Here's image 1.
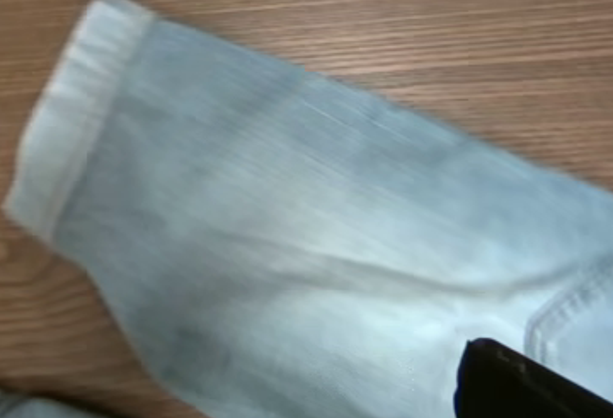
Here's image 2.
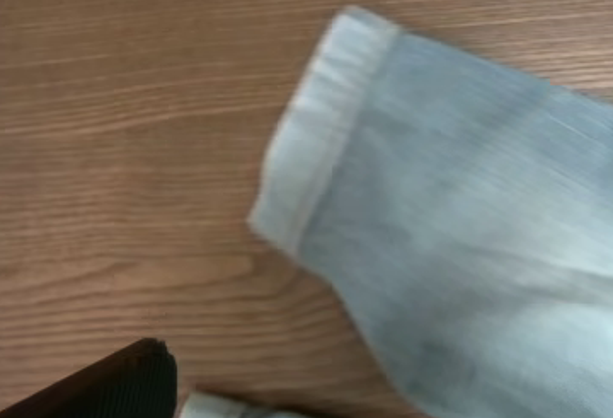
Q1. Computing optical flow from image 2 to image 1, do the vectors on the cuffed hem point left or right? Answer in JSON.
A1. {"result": "left"}

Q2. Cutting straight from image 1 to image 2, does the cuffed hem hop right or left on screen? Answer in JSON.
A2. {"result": "right"}

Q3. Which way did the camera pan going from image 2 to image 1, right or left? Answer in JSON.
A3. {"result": "right"}

